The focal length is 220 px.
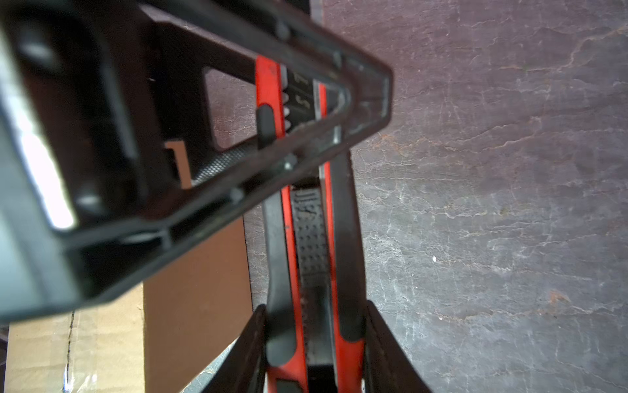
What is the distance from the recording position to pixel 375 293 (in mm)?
283

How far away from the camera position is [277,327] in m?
0.08

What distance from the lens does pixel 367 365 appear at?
0.260 ft

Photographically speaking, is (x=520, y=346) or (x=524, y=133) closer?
(x=520, y=346)

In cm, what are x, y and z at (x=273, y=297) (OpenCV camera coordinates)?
(-1.3, 3.5, 7.7)

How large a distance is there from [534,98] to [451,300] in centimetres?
26.1

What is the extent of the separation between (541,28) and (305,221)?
16.90 inches

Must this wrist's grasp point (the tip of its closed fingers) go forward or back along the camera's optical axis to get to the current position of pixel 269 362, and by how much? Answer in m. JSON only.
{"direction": "back", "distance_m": 0.017}

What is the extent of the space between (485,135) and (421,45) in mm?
148

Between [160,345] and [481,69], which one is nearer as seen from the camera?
[160,345]

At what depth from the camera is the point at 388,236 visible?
0.29 m

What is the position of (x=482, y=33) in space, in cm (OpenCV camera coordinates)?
(23.8, -20.2, 30.3)

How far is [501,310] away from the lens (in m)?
0.26

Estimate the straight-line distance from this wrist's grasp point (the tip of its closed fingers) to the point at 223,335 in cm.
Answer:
19.7

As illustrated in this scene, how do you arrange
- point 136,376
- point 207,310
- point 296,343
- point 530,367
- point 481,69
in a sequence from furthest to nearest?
1. point 481,69
2. point 530,367
3. point 207,310
4. point 136,376
5. point 296,343

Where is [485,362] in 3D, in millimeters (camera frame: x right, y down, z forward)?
(200, 183, 251)

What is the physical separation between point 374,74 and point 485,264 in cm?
30.6

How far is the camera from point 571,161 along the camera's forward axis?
0.26 m

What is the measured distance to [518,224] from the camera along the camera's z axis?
0.26m

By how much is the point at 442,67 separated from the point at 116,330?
1.439ft

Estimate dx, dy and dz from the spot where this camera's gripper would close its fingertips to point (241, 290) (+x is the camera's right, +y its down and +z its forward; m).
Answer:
(-0.089, 0.072, 0.194)

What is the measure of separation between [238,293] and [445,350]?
258 mm

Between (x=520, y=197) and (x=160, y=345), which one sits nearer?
(x=160, y=345)

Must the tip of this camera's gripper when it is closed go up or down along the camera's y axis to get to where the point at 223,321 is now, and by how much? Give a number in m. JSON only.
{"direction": "down", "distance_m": 0.084}

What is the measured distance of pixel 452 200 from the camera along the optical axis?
0.28 m

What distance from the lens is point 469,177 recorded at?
28.2 cm

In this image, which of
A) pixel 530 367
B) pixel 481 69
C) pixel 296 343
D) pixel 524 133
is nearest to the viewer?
pixel 296 343
